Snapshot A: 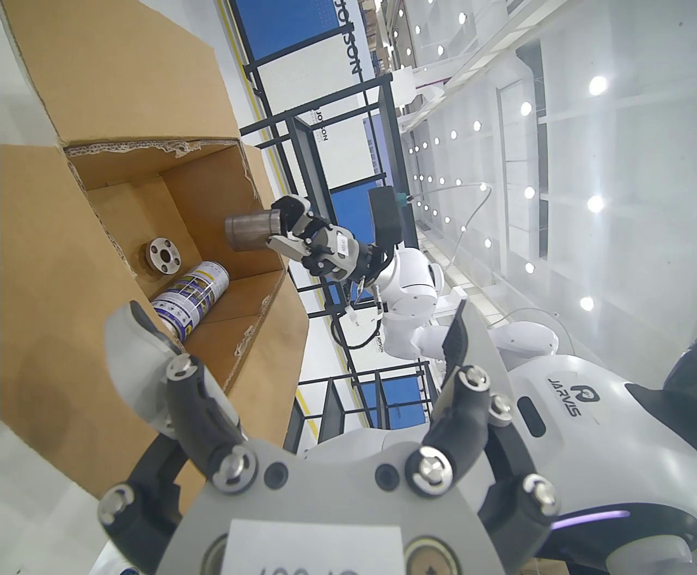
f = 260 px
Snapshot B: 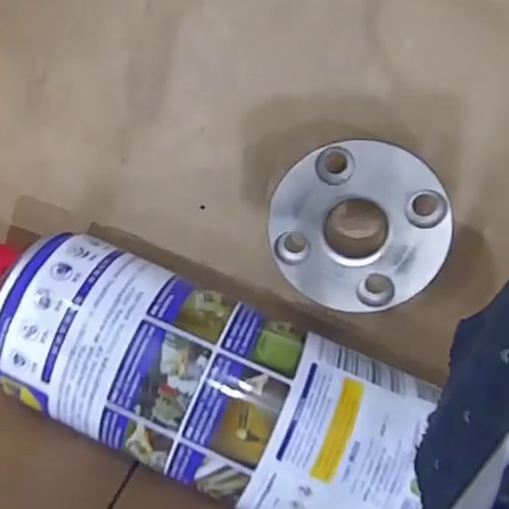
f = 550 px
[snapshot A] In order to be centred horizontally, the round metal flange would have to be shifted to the right.
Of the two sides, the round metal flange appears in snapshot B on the right.
